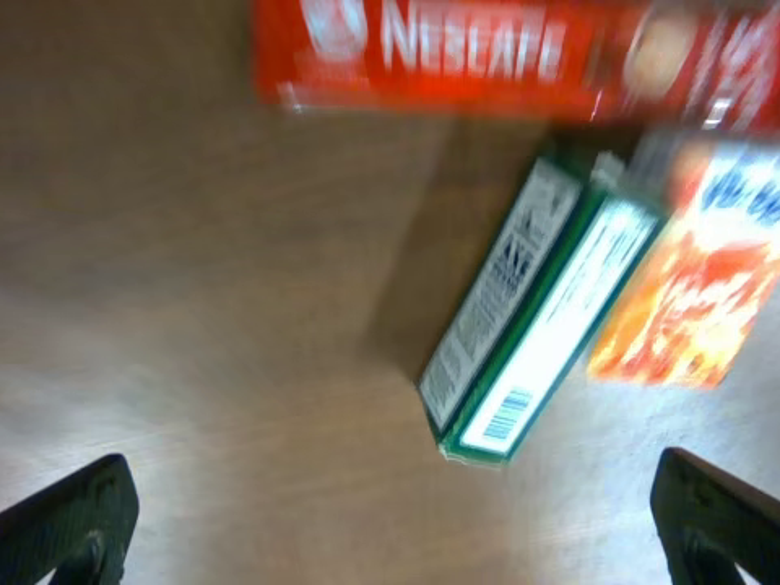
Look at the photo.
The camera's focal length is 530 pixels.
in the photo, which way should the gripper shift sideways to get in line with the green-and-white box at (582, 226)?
right

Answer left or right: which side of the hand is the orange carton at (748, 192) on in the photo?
right

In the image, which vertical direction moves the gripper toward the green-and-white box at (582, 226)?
up

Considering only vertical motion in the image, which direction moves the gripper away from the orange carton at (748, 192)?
down

